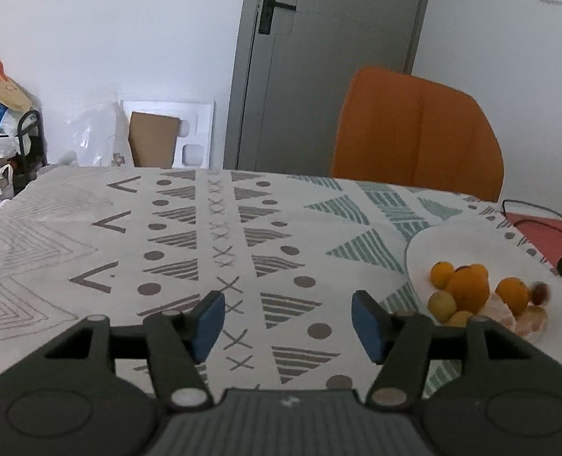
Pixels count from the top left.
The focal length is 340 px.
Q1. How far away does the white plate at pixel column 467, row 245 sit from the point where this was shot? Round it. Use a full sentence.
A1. The estimated depth of the white plate at pixel column 467, row 245 from the camera is 34 centimeters.

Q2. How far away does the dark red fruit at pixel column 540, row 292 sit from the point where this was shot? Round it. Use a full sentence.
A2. The estimated depth of the dark red fruit at pixel column 540, row 292 from the camera is 27 centimeters.

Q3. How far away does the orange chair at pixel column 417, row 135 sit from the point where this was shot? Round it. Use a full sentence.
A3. The estimated depth of the orange chair at pixel column 417, row 135 from the camera is 76 centimeters.

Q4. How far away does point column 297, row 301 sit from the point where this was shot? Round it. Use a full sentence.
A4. The estimated depth of point column 297, row 301 from the camera is 27 centimeters.

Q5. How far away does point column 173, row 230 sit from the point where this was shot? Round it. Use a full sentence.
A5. The estimated depth of point column 173, row 230 from the camera is 33 centimeters.

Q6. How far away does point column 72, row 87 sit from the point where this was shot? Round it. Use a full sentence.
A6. The estimated depth of point column 72, row 87 from the camera is 137 centimeters.

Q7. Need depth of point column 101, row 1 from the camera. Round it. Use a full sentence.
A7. The image puts point column 101, row 1 at a depth of 117 centimeters.

